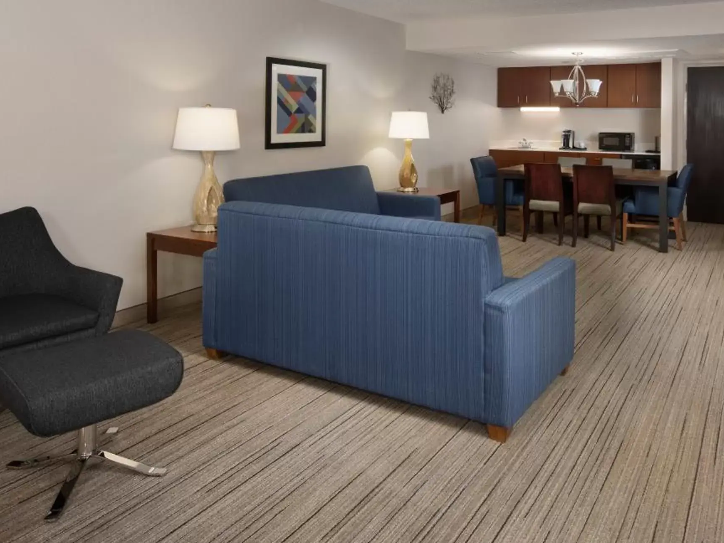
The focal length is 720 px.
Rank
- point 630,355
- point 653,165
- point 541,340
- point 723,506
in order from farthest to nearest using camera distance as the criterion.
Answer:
point 653,165 > point 630,355 > point 541,340 > point 723,506

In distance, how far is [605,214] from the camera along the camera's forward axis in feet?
22.2

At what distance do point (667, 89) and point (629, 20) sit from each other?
223cm

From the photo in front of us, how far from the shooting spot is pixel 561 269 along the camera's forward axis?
3.11m

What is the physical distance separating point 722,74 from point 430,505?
7443 mm

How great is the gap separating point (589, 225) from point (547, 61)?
7.02ft

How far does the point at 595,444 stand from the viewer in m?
2.71

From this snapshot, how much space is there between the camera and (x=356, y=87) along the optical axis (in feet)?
20.8

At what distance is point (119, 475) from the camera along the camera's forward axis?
264 cm

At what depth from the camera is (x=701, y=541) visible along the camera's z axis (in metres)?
2.02

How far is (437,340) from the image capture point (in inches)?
112

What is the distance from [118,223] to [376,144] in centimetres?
288

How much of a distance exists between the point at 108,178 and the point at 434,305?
2.42 meters

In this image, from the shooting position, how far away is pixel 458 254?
107 inches

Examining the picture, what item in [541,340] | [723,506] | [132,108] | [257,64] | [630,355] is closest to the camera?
[723,506]

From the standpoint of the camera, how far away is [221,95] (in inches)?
198

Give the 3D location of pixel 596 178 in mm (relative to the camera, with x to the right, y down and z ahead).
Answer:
(2232, -879, 6655)

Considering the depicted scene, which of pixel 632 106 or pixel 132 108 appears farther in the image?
pixel 632 106

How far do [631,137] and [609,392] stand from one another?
5.94m

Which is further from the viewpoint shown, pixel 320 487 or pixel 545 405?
pixel 545 405

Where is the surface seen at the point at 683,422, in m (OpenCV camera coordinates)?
(1.34, 0.63, 2.85)

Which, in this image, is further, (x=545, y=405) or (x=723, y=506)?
(x=545, y=405)

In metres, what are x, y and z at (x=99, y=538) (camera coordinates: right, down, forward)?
(-0.79, 0.81, 2.24)
